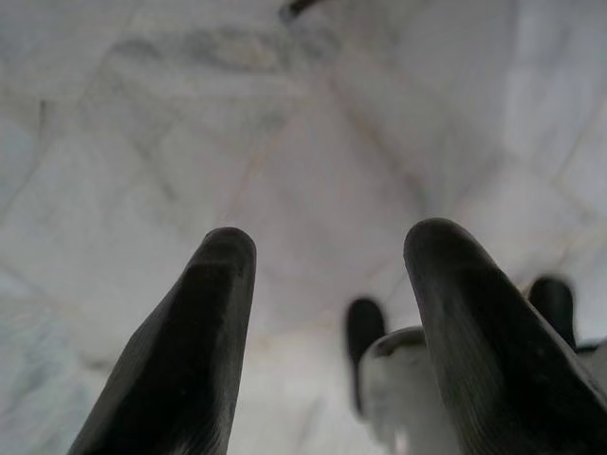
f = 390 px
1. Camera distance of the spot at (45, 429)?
Estimated at 0.658 metres.
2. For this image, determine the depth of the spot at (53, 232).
Roughly 0.660 metres.
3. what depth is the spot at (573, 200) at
Somewhere near 0.630 metres.
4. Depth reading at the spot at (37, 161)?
The depth is 0.664 metres.
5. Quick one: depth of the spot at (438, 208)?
That's 0.634 metres.
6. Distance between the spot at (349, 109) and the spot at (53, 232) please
Around 0.545 metres, point to point.
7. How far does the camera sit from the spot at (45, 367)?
I'd say 0.658 metres.
